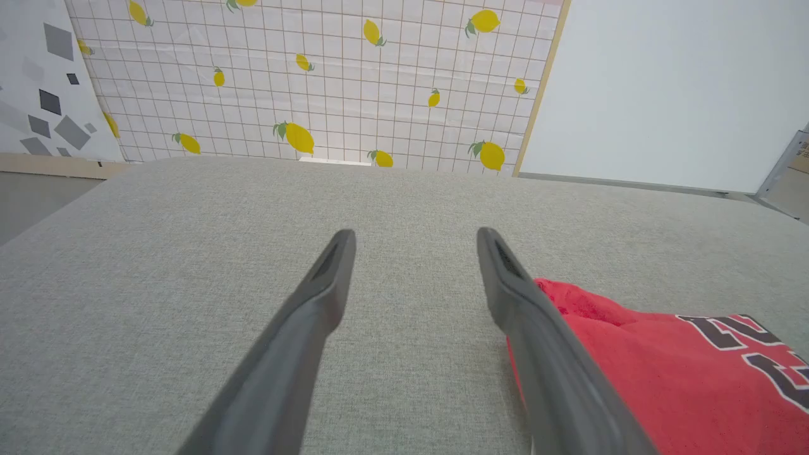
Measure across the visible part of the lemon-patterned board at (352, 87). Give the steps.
Actual span ≈ 126.7 cm
Edges: (94, 87), (539, 87)
Span in the image = 539 − 94 = 445 px
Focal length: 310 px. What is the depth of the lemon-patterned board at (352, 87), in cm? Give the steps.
Depth = focal length × actual span / span in the image = 310 × 126.7 / 445 = 88.3 cm
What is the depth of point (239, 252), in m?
0.265
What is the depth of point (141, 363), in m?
0.183
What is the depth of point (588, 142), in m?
1.120
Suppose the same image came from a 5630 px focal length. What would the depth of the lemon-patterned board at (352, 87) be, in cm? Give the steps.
Depth = focal length × actual span / span in the image = 5630 × 126.7 / 445 = 1603.0 cm
